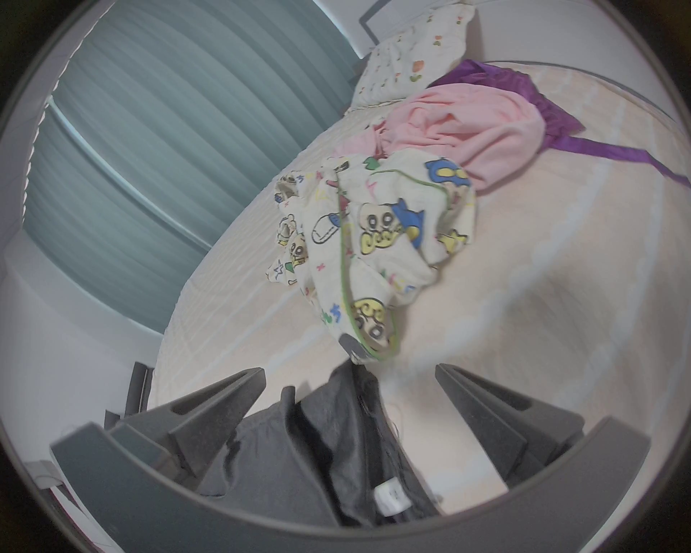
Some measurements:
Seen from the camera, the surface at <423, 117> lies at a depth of 15 centimetres.
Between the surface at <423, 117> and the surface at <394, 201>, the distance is 13 centimetres.
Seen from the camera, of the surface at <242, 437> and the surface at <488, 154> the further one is the surface at <242, 437>.
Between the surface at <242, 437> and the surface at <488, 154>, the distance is 36 centimetres.
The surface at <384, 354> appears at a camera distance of 11 centimetres.
